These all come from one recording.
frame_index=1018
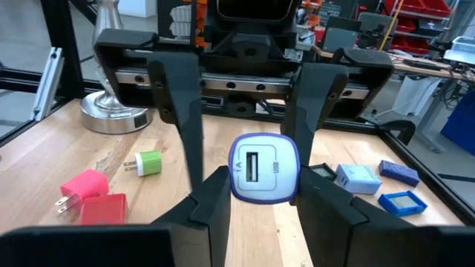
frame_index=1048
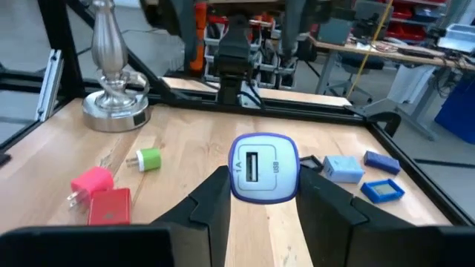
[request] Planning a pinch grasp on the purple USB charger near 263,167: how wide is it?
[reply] ~0.029 meters.
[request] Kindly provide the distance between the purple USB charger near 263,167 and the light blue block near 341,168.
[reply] ~0.350 meters.
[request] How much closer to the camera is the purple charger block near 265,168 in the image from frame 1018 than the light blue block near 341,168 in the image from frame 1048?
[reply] 0.306 meters.
